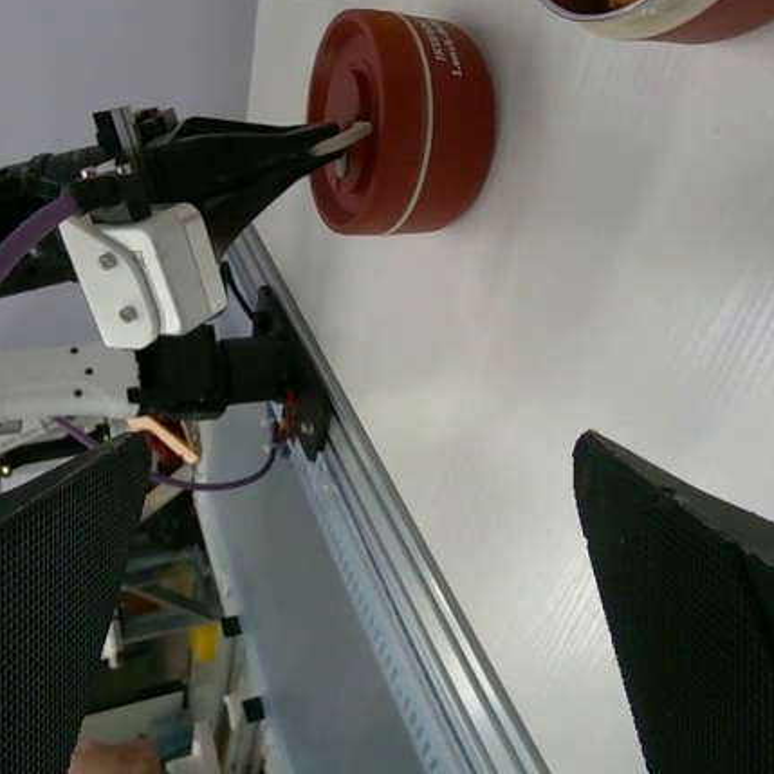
how far left-right is the red disc relative to the hand
Answer:
Something like 2.0 cm to the right.
how far left or right do the fingers have to go to be in line with the thin metal strip located at column 491, row 733
Answer:
Should be 7.2 cm to the right.
Forward distance along the gripper's axis, fingertips to the thin metal strip located at column 491, row 733?
Answer:
Estimated 0.9 cm.
